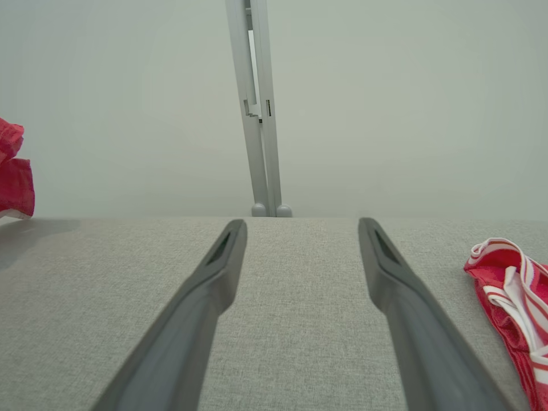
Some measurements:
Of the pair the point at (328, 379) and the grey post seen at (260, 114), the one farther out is the grey post seen at (260, 114).
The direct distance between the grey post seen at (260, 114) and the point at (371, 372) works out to 56.5cm.
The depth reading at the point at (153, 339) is 6.3cm.
